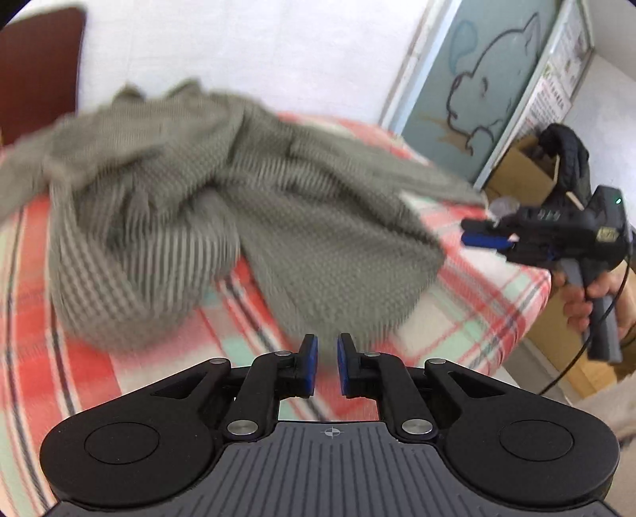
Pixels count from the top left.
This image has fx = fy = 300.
Tell me the distance from the camera to the gray checked shirt at pixel column 223, row 223.
25.3 cm.
Tell me the distance from the camera to point column 249, row 377.
8.2 cm.
Tell me the distance from the camera to point column 275, row 214.
27.2 cm.
Tell me the distance from the camera to point column 350, row 362.
10.1 cm.
Tell me the distance from the camera to point column 337, row 234.
27.5 cm.
Tell me the distance from the camera to point column 305, row 143.
34.6 cm.
